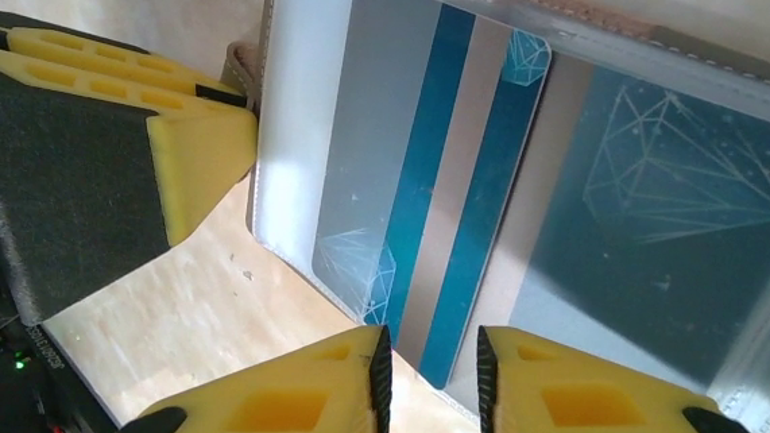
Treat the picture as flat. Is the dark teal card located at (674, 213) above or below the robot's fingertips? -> In the picture, the dark teal card located at (674, 213) is above the robot's fingertips.
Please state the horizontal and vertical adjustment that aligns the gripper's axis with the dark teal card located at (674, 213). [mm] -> The alignment correction needed for the dark teal card located at (674, 213) in the end effector's frame is 41 millimeters right and 23 millimeters up.
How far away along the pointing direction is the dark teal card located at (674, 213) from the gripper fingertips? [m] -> The dark teal card located at (674, 213) is 0.008 meters ahead.
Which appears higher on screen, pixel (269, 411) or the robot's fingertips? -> The robot's fingertips are higher in the picture.
